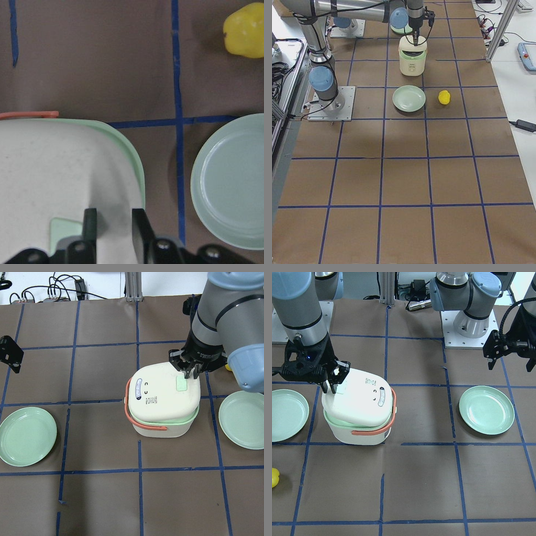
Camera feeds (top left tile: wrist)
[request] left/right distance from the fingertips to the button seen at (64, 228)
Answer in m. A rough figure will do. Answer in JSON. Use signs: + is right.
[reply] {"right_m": -0.03}
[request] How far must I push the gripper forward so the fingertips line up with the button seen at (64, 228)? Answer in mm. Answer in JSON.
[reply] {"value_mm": 20}
